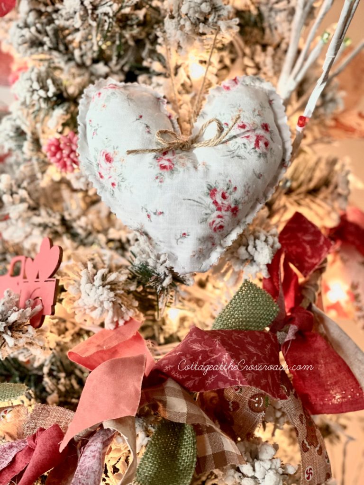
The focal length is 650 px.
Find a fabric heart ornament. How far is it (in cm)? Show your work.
Location: (180, 177)
Opposite edges: (79, 152), (282, 175)
Span in the image = √((282 − 79)² + (175 − 152)²) = 204 px
Actual span ≈ 12.0 cm
Distance = focal length × actual span ÷ span in the image = 650 × 12.0 ÷ 204 = 38.2 cm
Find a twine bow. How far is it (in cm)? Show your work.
Location: (189, 141)
Opposite edges: (126, 153), (238, 120)
Span in the image = √((238 − 126)² + (153 − 120)²) = 117 px
Actual span ≈ 6.9 cm
Distance = focal length × actual span ÷ span in the image = 650 × 6.9 ÷ 117 = 38.3 cm
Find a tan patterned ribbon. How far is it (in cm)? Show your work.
Location: (199, 421)
Opposite edges: (156, 386), (232, 463)
Span in the image = √((232 − 156)² + (463 − 386)²) = 108 px
Actual span ≈ 6.1 cm
Distance = focal length × actual span ÷ span in the image = 650 × 6.1 ÷ 108 = 36.7 cm
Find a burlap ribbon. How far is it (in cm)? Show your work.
Location: (247, 309)
Opposite edges: (212, 326), (273, 299)
Span in the image = √((273 − 212)² + (326 − 299)²) = 67 px
Actual span ≈ 4.0 cm
Distance = focal length × actual span ÷ span in the image = 650 × 4.0 ÷ 67 = 38.8 cm
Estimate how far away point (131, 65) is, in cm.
48.6
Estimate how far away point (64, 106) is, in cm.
47.0
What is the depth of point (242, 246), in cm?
40.8
